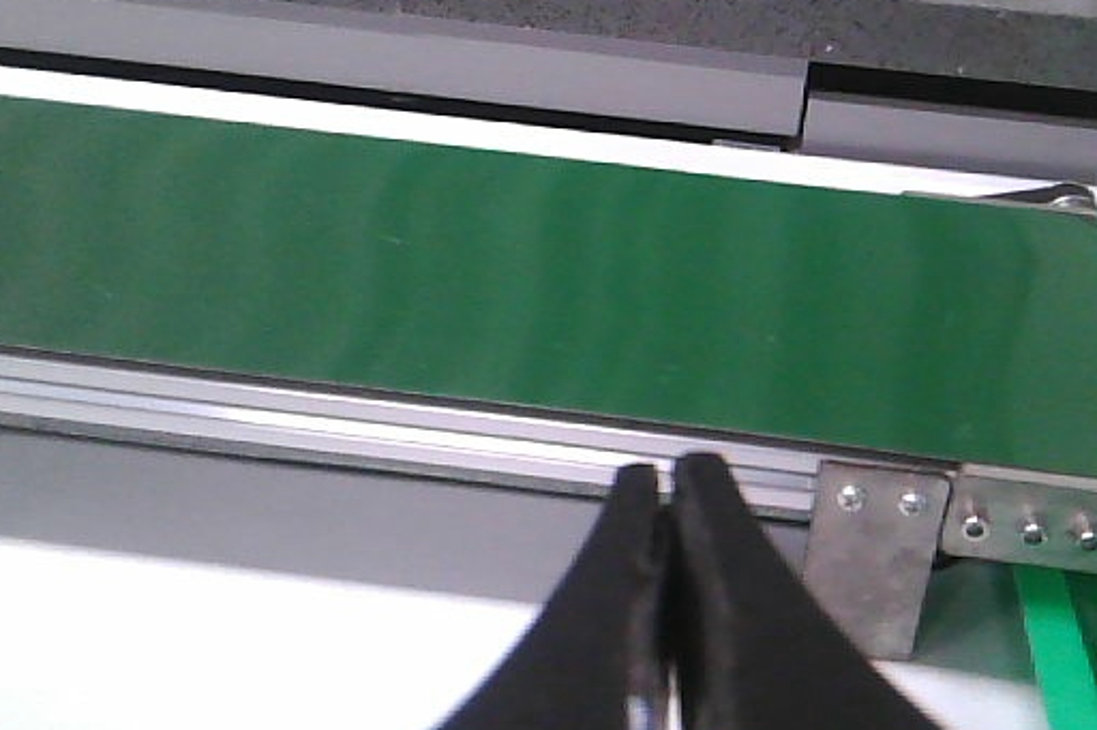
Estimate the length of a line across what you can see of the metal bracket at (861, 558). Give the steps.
Real span ~ 3.3 cm
Opposite edges: (807, 549), (929, 571)
Span in the image = sqrt((929 - 807)**2 + (571 - 549)**2) = 124 px
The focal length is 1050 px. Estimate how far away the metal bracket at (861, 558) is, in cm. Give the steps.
Distance = focal length * real span / span in the image = 1050 * 3.3 / 124 = 27.9 cm
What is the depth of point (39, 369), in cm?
28.5
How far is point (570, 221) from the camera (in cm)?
36.4
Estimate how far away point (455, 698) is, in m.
0.282
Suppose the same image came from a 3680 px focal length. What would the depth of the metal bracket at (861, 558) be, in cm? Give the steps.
Distance = focal length * real span / span in the image = 3680 * 3.3 / 124 = 97.9 cm
